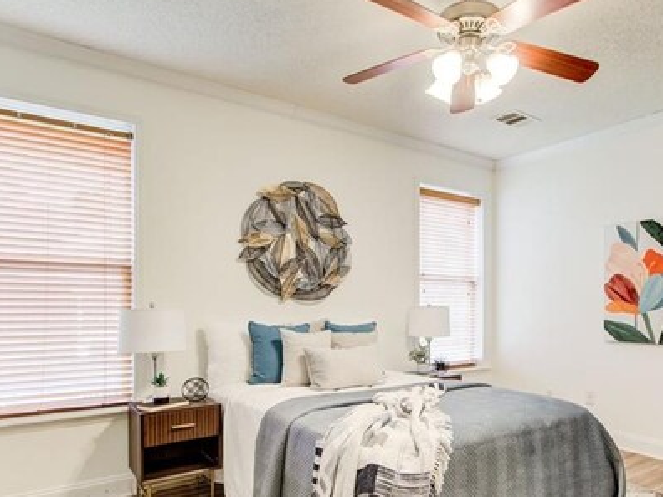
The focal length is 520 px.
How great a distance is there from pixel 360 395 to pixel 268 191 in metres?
1.78

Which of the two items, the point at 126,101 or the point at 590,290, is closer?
the point at 126,101

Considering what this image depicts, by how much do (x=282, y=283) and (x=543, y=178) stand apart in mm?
2821

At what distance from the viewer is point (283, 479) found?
245 centimetres

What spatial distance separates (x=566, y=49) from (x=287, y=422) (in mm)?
2649

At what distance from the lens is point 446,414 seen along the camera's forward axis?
2459 millimetres

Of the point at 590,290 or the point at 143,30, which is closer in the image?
the point at 143,30

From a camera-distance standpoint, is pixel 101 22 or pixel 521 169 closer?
pixel 101 22

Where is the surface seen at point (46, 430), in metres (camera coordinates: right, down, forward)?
(-1.66, 1.08, 3.15)

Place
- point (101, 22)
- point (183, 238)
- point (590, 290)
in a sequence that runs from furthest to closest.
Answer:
point (590, 290), point (183, 238), point (101, 22)

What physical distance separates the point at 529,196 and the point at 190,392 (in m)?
3.68

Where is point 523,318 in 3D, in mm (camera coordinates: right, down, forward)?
(1947, 713, 5046)

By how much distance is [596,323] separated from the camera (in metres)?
4.35

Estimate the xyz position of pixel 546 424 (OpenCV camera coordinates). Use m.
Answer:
(1.06, 0.87, 2.40)

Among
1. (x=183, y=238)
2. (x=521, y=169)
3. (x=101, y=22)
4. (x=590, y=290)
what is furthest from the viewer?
(x=521, y=169)

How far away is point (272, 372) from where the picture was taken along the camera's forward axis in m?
3.52

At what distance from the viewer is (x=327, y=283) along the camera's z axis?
4.20 meters

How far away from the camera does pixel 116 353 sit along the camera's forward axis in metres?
3.40

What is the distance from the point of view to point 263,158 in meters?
4.07

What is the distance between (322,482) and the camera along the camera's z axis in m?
2.04

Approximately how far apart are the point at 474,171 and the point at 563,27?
100 inches

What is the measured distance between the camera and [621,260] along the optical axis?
417 cm

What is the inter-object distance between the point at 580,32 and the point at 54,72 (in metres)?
3.06
